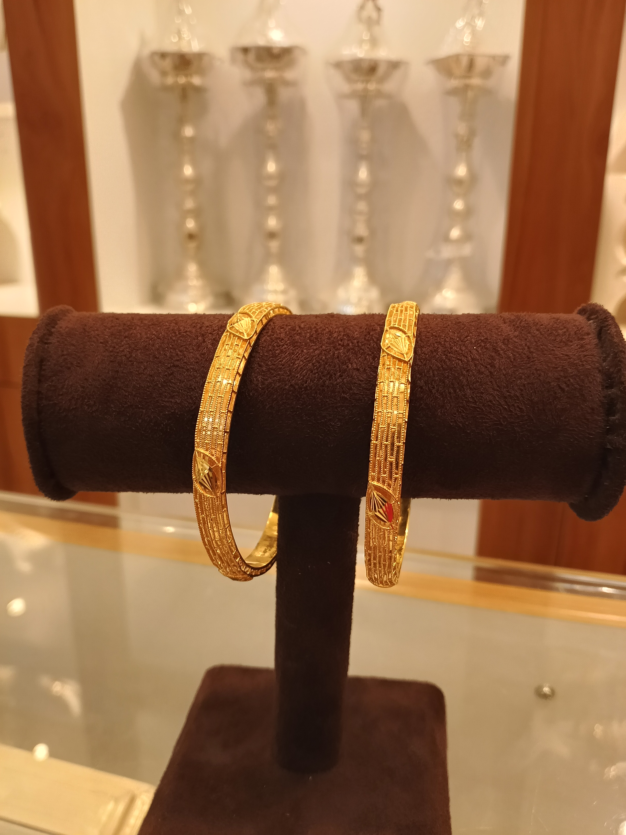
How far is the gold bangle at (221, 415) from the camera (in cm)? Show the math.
Edge pixels: (245, 305), (230, 578)
Actual size ≈ 6.7 cm
Size in pixels = sqrt((245 - 230)^2 + (578 - 305)^2) = 273 px
Focal length ≈ 650 px
Distance = focal length * actual size / size in pixels = 650 * 6.7 / 273 = 16.0 cm
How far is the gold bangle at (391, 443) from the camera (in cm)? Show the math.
Edge pixels: (396, 303), (384, 587)
Actual size ≈ 6.8 cm
Size in pixels = sqrt((396 - 384)^2 + (587 - 303)^2) = 284 px
Distance = focal length * actual size / size in pixels = 650 * 6.8 / 284 = 15.6 cm
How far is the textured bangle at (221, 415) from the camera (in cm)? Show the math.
Edge pixels: (246, 305), (230, 578)
Actual size ≈ 6.7 cm
Size in pixels = sqrt((246 - 230)^2 + (578 - 305)^2) = 273 px
Distance = focal length * actual size / size in pixels = 650 * 6.7 / 273 = 16.0 cm
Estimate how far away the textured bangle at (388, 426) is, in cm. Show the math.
Edge pixels: (397, 304), (384, 587)
Actual size ≈ 6.7 cm
Size in pixels = sqrt((397 - 384)^2 + (587 - 304)^2) = 283 px
Distance = focal length * actual size / size in pixels = 650 * 6.7 / 283 = 15.4 cm
